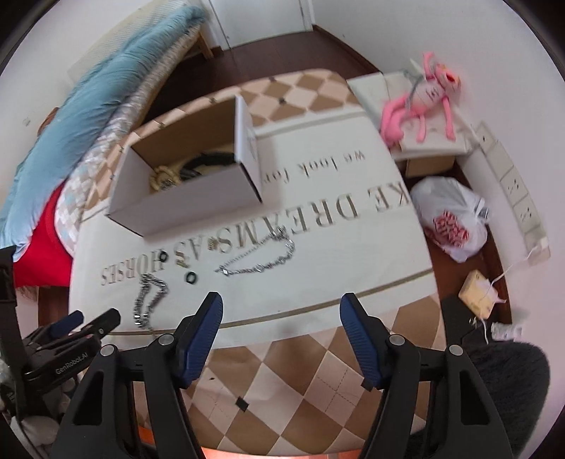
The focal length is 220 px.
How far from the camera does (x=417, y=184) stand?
1.963 feet

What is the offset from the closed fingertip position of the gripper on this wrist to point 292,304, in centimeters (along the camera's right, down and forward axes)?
(1.0, 2.2, 6.4)

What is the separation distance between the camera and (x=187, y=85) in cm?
131.3

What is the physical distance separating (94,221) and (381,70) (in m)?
1.39

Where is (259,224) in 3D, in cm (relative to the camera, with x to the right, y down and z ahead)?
(-2.2, -1.6, 22.8)

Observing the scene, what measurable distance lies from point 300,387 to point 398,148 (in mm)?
605

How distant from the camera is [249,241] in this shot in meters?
0.22

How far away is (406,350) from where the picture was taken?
0.06m

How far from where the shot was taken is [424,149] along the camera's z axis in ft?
1.61

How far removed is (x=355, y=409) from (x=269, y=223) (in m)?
0.20

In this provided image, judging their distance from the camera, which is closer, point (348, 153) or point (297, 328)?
point (297, 328)

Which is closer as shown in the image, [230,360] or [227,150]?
[230,360]

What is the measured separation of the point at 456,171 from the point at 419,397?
0.80 m

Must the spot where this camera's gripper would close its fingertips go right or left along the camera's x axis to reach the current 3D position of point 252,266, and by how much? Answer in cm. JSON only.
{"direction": "left", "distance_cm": 2.9}

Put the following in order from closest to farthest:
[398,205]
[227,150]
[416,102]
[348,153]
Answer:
1. [398,205]
2. [348,153]
3. [227,150]
4. [416,102]

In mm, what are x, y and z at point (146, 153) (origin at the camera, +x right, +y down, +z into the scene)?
(-198, -129, 259)

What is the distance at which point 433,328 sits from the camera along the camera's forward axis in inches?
6.15

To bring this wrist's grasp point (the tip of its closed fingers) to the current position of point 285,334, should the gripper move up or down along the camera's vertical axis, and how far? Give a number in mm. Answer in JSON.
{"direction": "down", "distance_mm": 49}

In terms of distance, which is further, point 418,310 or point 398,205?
point 398,205

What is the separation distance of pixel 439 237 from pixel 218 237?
0.57 meters

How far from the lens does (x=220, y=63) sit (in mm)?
1375

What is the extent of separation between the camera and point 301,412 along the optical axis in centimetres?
15.4

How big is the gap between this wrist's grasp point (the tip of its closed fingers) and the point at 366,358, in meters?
0.07

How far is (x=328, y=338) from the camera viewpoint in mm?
176

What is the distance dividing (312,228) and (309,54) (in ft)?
5.49

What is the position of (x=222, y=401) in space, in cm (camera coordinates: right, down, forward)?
(-5.8, 16.2, 16.9)

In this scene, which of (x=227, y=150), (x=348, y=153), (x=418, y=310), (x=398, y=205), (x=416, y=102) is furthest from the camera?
(x=416, y=102)
